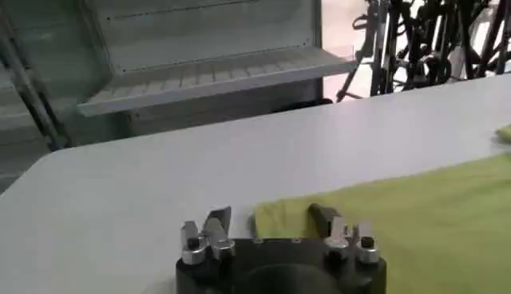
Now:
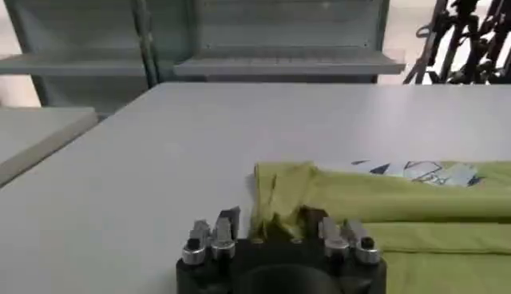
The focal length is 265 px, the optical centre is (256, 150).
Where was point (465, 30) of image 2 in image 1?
[401, 18]
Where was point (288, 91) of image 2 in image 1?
[253, 134]
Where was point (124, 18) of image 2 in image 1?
out of view
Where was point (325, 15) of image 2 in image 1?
[255, 17]
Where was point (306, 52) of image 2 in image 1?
[244, 60]
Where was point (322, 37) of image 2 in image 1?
[257, 42]
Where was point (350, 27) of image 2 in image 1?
[284, 27]
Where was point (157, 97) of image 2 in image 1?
[33, 190]
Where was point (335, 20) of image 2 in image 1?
[268, 21]
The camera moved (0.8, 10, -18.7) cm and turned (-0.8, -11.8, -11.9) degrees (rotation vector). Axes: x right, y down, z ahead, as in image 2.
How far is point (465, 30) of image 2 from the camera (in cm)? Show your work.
Match in image 1: (401, 18)
Lens distortion: small
With the camera's turn undone = (401, 18) rotated by (0.8, 11.8, 11.9) degrees = (514, 36)
Parallax in x = 514 - 465 = 49 px
Pixels from centre = 514 - 256 = 258 px
Depth = (focal length × move right - pixels from centre × move ahead) / parallax = (265 × 0.8 - 258 × (-18.7)) / 49 = (212 - (-4824.6)) / 49 = 5036.6 / 49 = 102.8 cm
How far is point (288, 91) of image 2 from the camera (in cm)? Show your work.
Match in image 1: (253, 134)
Lens distortion: small
With the camera's turn undone = (253, 134) rotated by (0.8, 11.8, 11.9) degrees = (312, 135)
Parallax in y = 135 - 91 = 44 px
Pixels from centre = 135 - 150 = -15 px
Depth = (focal length × move down - pixels from centre × move ahead) / parallax = (265 × 10 - (-15) × (-18.7)) / 44 = (2650 - 280.5) / 44 = 2369.5 / 44 = 53.9 cm
